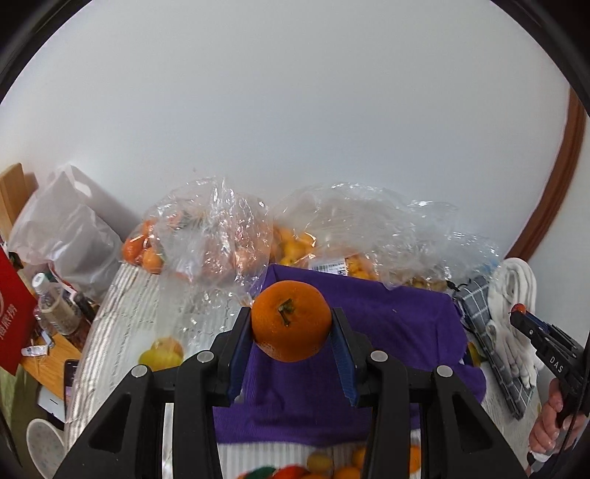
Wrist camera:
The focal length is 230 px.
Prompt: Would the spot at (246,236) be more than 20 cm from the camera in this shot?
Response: yes

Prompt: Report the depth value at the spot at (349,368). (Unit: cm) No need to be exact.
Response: 7 cm

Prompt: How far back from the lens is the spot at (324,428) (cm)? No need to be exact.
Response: 16 cm

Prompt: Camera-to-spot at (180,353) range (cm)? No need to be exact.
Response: 22 cm

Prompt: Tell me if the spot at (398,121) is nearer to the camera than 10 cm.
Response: no

